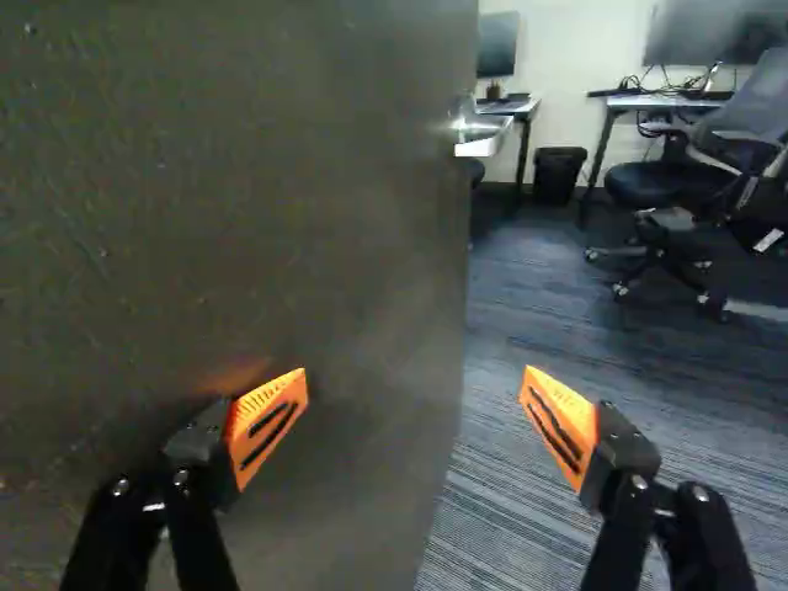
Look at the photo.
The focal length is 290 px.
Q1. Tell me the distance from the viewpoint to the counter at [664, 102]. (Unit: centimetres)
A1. About 162.5 centimetres.

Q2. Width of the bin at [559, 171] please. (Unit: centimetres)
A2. 31.9 centimetres, roughly.

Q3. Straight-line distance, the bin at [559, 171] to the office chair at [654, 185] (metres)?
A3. Estimated: 1.072 metres.

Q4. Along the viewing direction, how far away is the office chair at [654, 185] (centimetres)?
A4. Maybe 129.4 centimetres.

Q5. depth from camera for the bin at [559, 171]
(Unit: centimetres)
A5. Maybe 224.4 centimetres.

